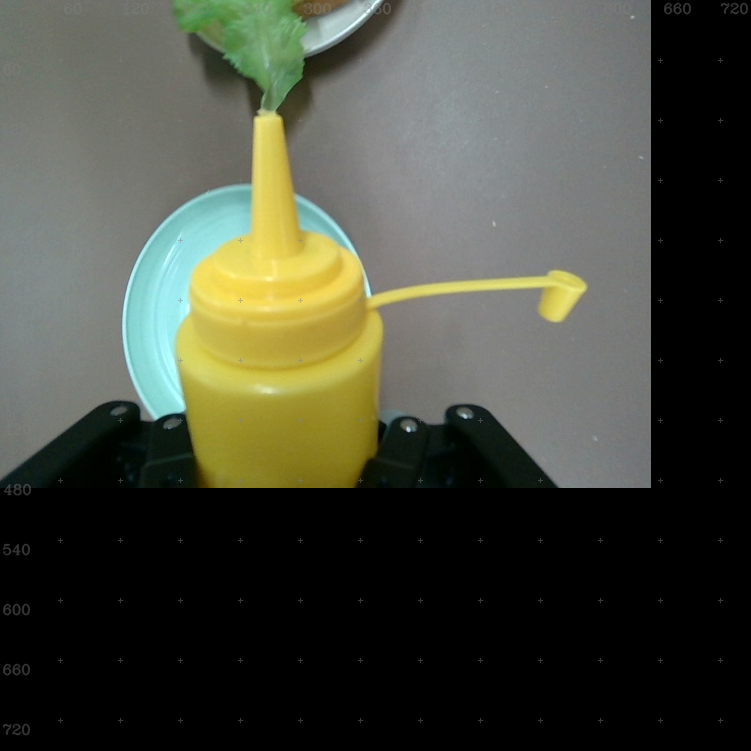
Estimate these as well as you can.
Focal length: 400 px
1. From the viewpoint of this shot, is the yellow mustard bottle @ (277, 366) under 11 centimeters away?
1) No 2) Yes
2
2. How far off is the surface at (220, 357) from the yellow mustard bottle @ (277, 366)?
1.2 centimeters
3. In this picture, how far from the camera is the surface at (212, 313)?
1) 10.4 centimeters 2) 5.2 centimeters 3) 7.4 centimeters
3
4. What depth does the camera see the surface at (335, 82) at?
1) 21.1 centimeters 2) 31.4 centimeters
2
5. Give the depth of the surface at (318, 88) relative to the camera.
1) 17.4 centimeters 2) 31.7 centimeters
2
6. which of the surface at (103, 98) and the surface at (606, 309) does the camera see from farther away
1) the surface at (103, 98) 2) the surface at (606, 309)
1
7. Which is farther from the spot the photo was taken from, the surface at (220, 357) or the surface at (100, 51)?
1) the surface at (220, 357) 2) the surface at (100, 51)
2
